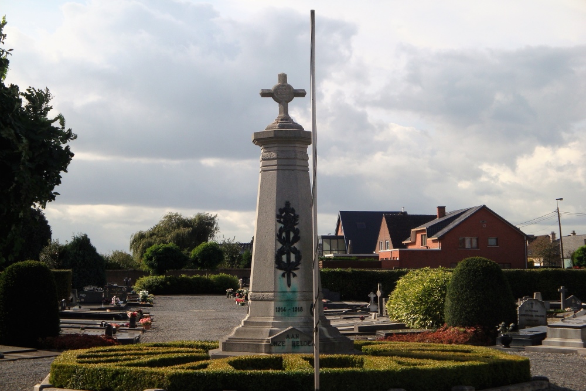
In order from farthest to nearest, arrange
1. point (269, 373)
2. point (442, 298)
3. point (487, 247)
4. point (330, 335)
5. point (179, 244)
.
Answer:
1. point (179, 244)
2. point (487, 247)
3. point (442, 298)
4. point (330, 335)
5. point (269, 373)

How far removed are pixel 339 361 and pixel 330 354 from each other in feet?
1.21

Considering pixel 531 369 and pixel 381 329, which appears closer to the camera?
pixel 531 369

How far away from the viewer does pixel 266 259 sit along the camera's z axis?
1053 centimetres

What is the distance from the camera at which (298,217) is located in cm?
1054

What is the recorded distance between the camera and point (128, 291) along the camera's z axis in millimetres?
40812

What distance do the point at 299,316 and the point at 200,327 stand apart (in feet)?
42.6

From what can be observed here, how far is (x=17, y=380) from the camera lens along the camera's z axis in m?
10.7

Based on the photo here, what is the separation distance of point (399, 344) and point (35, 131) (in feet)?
25.2

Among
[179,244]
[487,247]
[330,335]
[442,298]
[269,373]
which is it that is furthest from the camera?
[179,244]

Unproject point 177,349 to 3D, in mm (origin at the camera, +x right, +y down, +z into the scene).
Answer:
(-1965, 2606, 10711)

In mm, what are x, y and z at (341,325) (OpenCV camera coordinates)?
(1706, 4515, 22000)

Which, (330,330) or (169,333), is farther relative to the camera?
(169,333)

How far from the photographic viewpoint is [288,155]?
10.7m

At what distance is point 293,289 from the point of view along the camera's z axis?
10.4 m

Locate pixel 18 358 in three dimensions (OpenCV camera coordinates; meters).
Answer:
(-5.86, 3.48, 13.48)

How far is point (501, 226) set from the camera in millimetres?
51406

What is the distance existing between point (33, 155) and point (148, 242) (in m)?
55.8

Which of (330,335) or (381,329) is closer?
(330,335)

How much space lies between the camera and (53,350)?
14.9 metres

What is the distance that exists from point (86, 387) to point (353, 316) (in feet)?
65.7

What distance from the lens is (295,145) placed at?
1072cm

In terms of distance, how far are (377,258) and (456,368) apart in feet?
175
